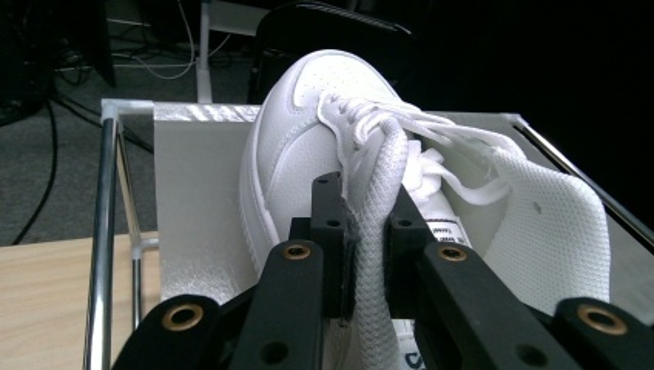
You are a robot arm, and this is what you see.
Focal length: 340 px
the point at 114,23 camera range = 1835mm.
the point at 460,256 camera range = 73mm.
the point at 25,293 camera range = 315mm.
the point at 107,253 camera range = 176mm.
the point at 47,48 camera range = 1442mm.
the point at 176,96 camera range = 1631mm.
